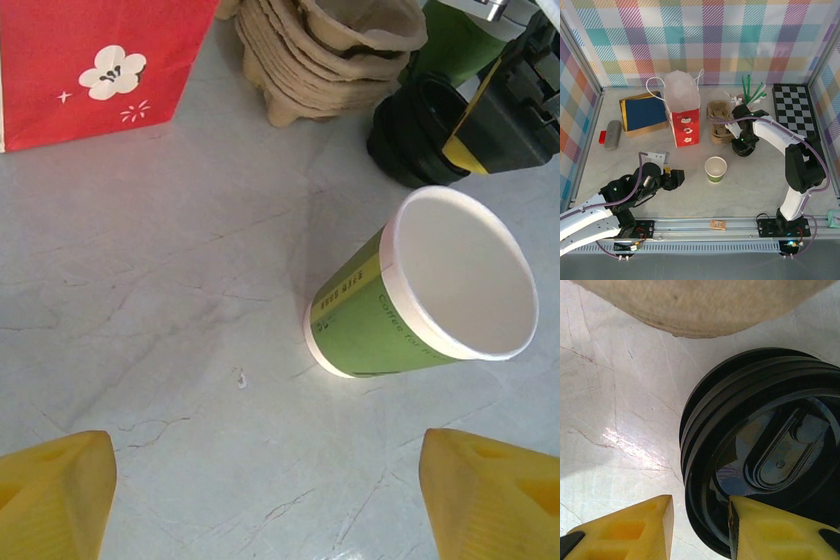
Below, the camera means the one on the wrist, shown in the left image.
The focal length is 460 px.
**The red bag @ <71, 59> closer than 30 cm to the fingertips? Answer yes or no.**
Yes

